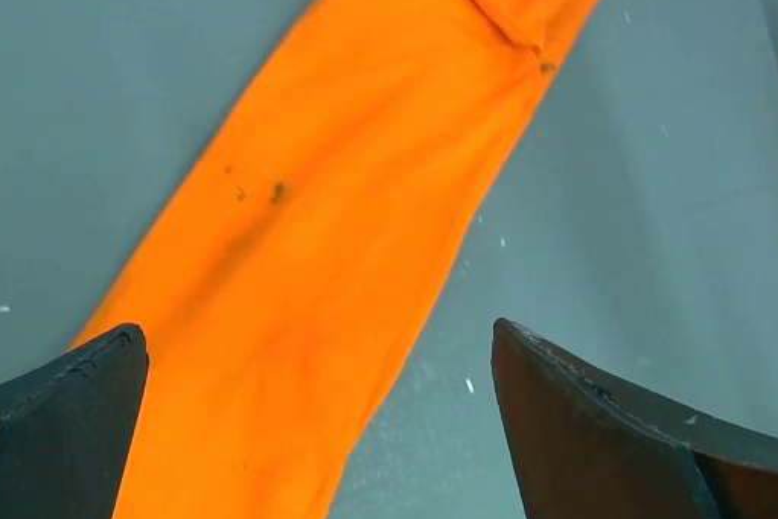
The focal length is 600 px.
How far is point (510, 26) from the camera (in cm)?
36.5
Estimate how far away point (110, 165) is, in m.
0.293
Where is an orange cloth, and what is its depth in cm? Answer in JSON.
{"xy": [282, 285], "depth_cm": 30.3}
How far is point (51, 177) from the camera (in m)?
0.283
